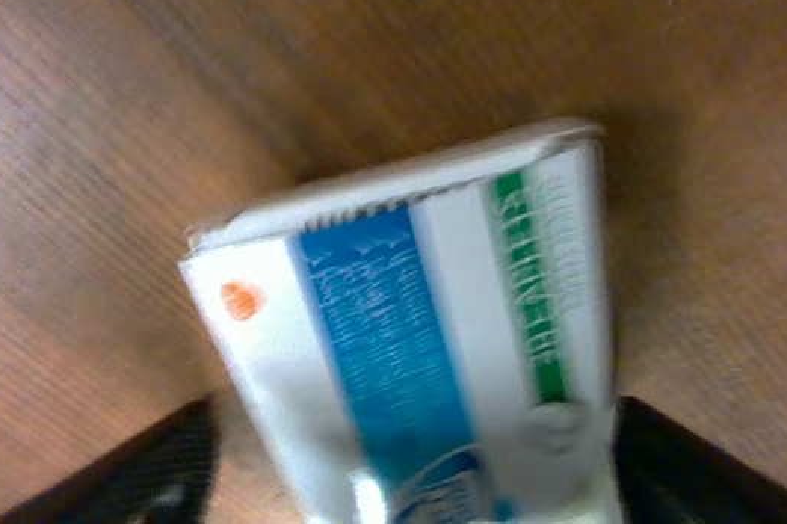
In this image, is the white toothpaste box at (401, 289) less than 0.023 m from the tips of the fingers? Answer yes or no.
no
